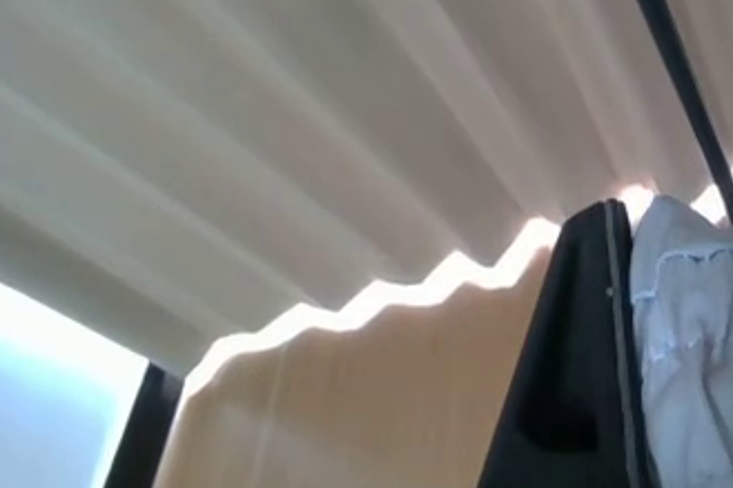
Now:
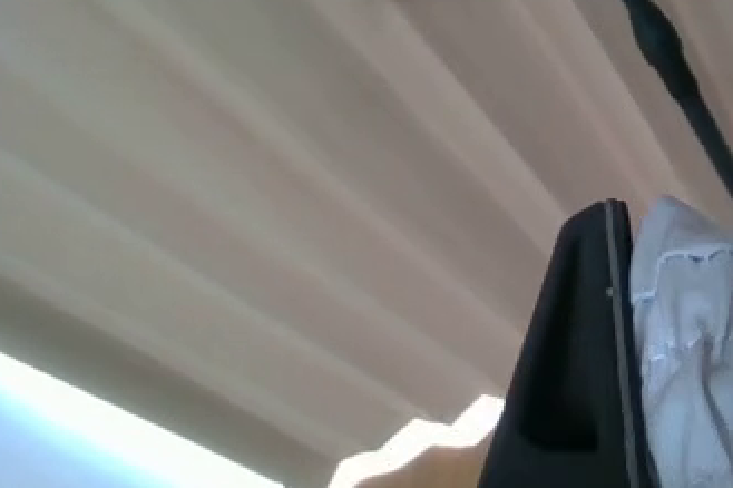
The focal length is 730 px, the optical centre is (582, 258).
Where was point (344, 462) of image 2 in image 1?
[220, 340]
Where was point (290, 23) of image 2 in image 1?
out of view
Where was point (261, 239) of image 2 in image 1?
[81, 37]
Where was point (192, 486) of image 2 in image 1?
[22, 341]
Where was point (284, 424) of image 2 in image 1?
[142, 283]
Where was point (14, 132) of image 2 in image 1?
out of view
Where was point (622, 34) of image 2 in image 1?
out of view
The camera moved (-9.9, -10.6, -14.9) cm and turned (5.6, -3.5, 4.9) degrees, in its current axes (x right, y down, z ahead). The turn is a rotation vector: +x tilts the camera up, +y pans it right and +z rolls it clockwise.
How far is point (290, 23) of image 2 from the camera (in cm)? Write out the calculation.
Same point in image 1: out of view, so can't triangulate
Depth ≈ 84.7 cm
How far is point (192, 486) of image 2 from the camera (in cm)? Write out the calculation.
Same point in image 1: (22, 341)
Lens distortion: too large to triangulate
Depth ≈ 141.4 cm
